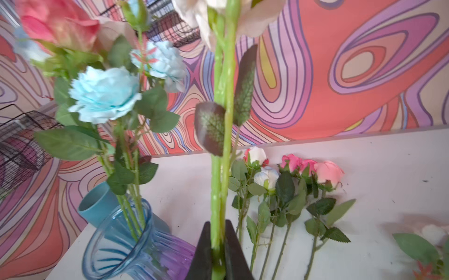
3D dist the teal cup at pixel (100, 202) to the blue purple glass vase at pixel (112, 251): 0.103 meters
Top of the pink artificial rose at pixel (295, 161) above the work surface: 0.043 meters
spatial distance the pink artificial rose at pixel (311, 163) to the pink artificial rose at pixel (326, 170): 0.051 meters
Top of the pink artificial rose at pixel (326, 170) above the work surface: 0.071 meters
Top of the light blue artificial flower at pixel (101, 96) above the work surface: 0.386 meters
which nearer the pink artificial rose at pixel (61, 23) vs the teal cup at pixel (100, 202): the pink artificial rose
